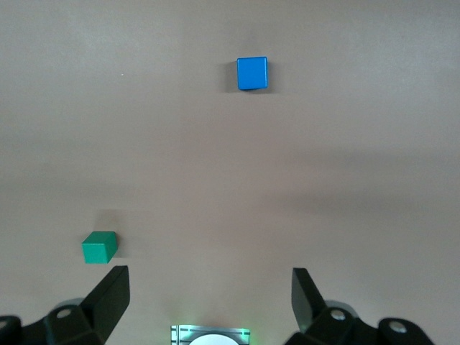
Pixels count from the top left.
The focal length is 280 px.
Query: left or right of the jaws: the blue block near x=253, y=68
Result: right
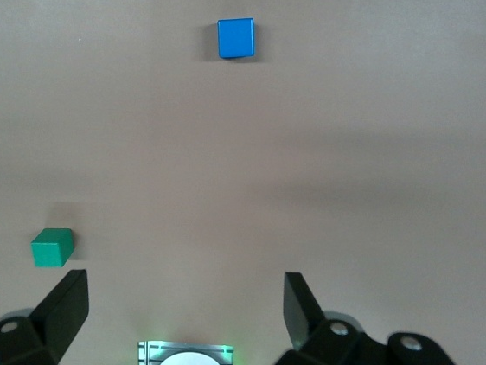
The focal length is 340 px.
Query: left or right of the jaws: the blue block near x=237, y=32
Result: right
